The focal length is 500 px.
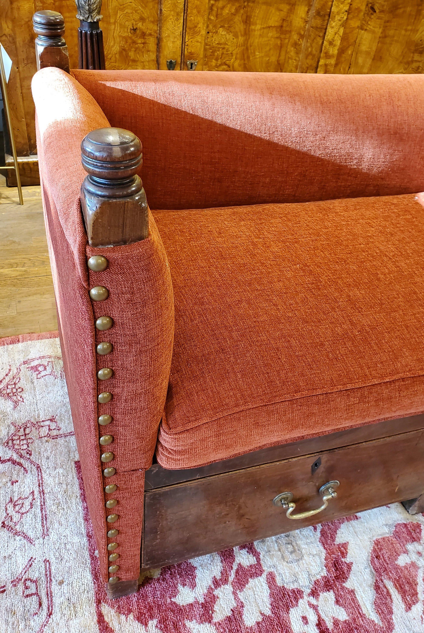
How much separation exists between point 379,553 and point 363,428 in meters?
0.34

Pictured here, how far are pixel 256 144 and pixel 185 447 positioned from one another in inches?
28.7

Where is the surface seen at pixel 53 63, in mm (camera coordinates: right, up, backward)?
(-317, 504, -1004)

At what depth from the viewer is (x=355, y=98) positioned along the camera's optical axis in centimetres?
120

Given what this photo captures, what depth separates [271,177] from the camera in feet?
3.85

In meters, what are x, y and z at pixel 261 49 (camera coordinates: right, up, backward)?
(0.21, 1.14, -2.16)

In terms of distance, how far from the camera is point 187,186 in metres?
1.13

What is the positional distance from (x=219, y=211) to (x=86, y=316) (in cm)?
62

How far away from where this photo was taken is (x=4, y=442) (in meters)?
1.12

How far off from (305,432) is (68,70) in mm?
849

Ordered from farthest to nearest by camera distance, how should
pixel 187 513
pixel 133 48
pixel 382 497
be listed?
pixel 133 48, pixel 382 497, pixel 187 513

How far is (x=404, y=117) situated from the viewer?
48.0 inches

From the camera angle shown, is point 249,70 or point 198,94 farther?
point 249,70

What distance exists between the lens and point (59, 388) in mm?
1258

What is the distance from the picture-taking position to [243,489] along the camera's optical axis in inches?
33.3

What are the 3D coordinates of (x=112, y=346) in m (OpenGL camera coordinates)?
(-0.11, -0.03, -0.57)

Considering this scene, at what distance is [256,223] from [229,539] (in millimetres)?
619

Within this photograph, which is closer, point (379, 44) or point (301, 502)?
point (301, 502)

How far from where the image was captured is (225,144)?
1112 mm

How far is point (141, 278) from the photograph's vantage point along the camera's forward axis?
1.75ft

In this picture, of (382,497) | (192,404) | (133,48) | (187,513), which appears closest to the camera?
(192,404)

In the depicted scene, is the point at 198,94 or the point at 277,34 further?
the point at 277,34

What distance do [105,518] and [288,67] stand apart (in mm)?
2112
